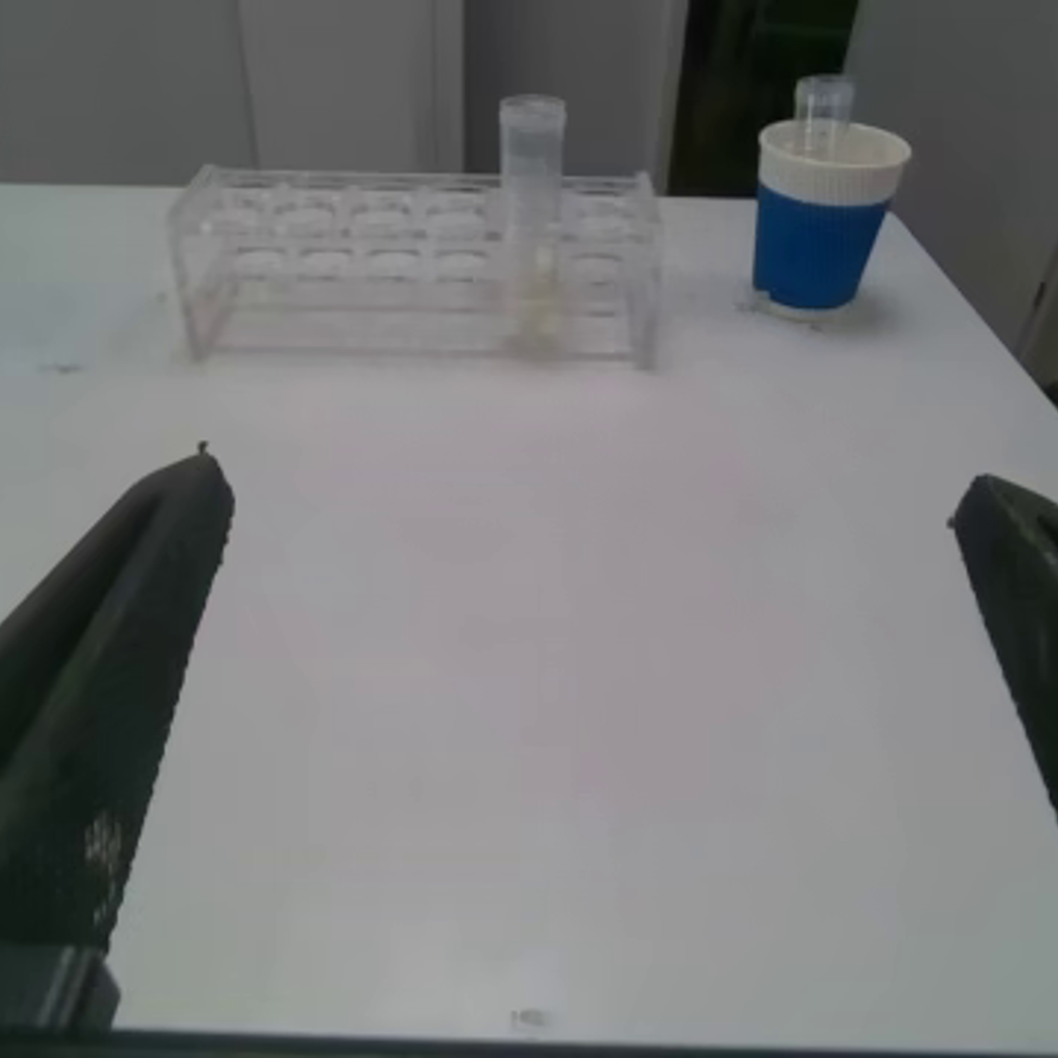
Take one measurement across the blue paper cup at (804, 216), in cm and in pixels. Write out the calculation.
Actual size ≈ 6.2 cm
Edges: (760, 214), (880, 222)
Size in the image = √((880 - 760)² + (222 - 214)²) = 120 px
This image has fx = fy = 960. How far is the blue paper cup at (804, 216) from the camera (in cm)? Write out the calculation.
Depth = focal length × actual size / size in the image = 960 × 6.2 / 120 = 49.6 cm
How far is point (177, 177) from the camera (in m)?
1.400
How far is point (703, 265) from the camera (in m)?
0.592
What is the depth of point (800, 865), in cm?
27.5
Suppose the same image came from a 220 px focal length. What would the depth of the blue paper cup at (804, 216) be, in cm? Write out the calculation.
Depth = focal length × actual size / size in the image = 220 × 6.2 / 120 = 11.4 cm
